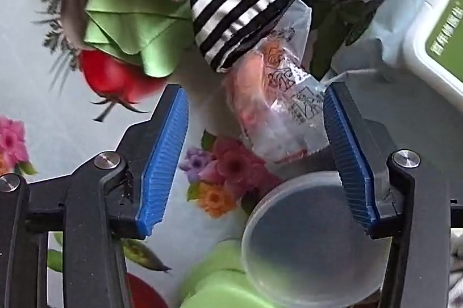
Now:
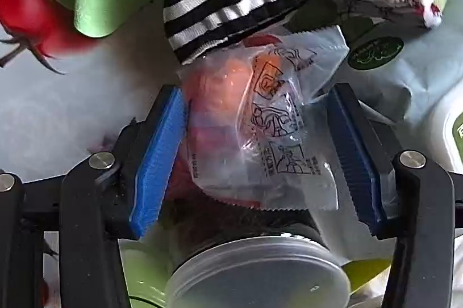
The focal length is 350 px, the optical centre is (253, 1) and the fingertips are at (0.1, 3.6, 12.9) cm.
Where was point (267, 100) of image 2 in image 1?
[276, 68]
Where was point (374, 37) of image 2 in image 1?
[368, 12]
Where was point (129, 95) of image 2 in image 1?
[197, 112]
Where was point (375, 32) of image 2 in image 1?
[368, 8]
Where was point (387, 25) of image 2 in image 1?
out of view
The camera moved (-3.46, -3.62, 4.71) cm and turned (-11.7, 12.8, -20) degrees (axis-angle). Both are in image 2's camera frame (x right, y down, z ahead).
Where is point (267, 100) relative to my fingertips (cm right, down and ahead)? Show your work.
In image 1: (276, 68)
Lens distortion: small
With the camera's turn undone = (276, 68) rotated by (11.7, -12.8, 20) degrees = (187, -12)
Shift in y = -12 - 100 = -112 px
Pixels from centre = -12 - 1 = -13 px
Depth = (focal length * move down - pixels from centre * move ahead) / shift = (350 * (-3.62) - (-13) * 4.71) / (-112) = (-1267 - (-61.23)) / (-112) = -1205.77 / (-112) = 10.8 cm
Right of the camera = (x - centre x) * depth / focal length = (267 - 253) * 10.8 / 350 = 0.4 cm
Down from the camera = (y - centre y) * depth / focal length = (100 - 1) * 10.8 / 350 = 3.1 cm
Offset = (right, down, depth) - fingertips = (0.4, 3.1, 10.8) - (0.1, 3.6, 12.9) = (0.3, -0.5, -2.1) cm
Between the fingers? maybe
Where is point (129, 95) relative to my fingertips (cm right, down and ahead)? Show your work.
In image 1: (197, 112)
Lens distortion: large, but it mostly cancels out here
With the camera's turn undone = (197, 112) rotated by (11.7, -12.8, 20) degrees = (93, 3)
Shift in y = 3 - 95 = -92 px
Pixels from centre = 3 - 1 = 2 px
Depth = (focal length * move down - pixels from centre * move ahead) / shift = (350 * (-3.62) - 2 * 4.71) / (-92) = (-1267 - 9.42) / (-92) = -1276.42 / (-92) = 13.9 cm
Right of the camera ≈ -5.3 cm
Down from the camera ≈ 4.0 cm
Offset = (right, down, depth) - fingertips = (-5.3, 4.0, 13.9) - (0.1, 3.6, 12.9) = (-5.4, 0.4, 1.0) cm
Between the fingers? no
